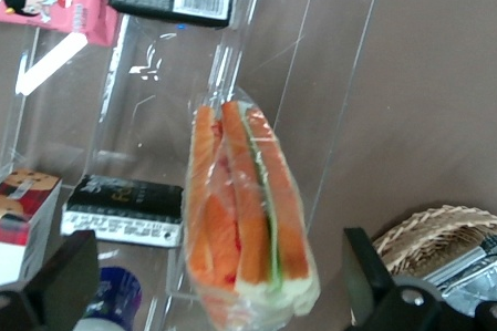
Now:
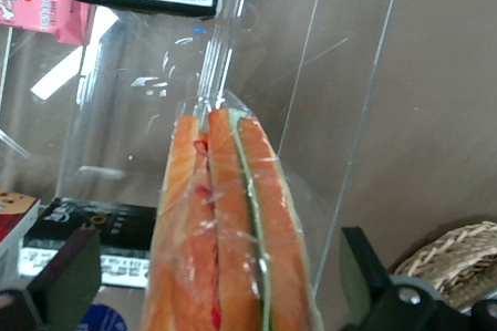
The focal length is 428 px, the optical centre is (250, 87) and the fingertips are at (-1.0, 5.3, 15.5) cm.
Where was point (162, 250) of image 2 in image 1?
[195, 202]
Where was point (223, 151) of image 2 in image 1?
[235, 133]
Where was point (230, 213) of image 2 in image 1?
[244, 175]
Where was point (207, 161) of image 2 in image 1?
[224, 140]
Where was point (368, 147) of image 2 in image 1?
[346, 139]
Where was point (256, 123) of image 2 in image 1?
[259, 112]
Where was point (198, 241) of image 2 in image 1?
[222, 195]
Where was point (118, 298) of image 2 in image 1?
[134, 262]
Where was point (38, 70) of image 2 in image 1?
[64, 66]
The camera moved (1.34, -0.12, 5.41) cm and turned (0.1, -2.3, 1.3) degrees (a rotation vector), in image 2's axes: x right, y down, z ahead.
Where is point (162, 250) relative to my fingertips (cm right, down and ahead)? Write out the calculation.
Same point in image 1: (195, 202)
Lens distortion: small
Without the rotation = (195, 202) rotated by (-0.1, 2.3, -1.3) degrees = (215, 203)
Parallax in x = 215 - 162 = 53 px
Pixels from centre = 215 - 250 = -35 px
Depth = (focal length * move right - pixels from centre * move ahead) / parallax = (428 * 1.34 - (-35) * 5.41) / 53 = (573.52 - (-189.35)) / 53 = 762.87 / 53 = 14.4 cm
Right of the camera = (x - centre x) * depth / focal length = (162 - 250) * 14.4 / 428 = -3.0 cm
Down from the camera = (y - centre y) * depth / focal length = (250 - 87) * 14.4 / 428 = 5.5 cm
Offset = (right, down, depth) - fingertips = (-3.0, 5.5, 14.4) - (-1.0, 5.3, 15.5) = (-2.0, 0.2, -1.1) cm
If I closed now, would that point be between the fingertips? maybe
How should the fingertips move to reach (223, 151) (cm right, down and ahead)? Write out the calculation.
Same point in image 1: (235, 133)
Lens distortion: small
Without the rotation = (235, 133) rotated by (-0.1, 2.3, -1.3) degrees = (253, 134)
Parallax in x = 253 - 223 = 30 px
Pixels from centre = 253 - 250 = 3 px
Depth = (focal length * move right - pixels from centre * move ahead) / parallax = (428 * 1.34 - 3 * 5.41) / 30 = (573.52 - 16.23) / 30 = 557.29 / 30 = 18.6 cm
Right of the camera = (x - centre x) * depth / focal length = (223 - 250) * 18.6 / 428 = -1.2 cm
Down from the camera = (y - centre y) * depth / focal length = (151 - 87) * 18.6 / 428 = 2.8 cm
Offset = (right, down, depth) - fingertips = (-1.2, 2.8, 18.6) - (-1.0, 5.3, 15.5) = (-0.2, -2.5, 3.1) cm
If I closed now, would that point be between the fingertips? no
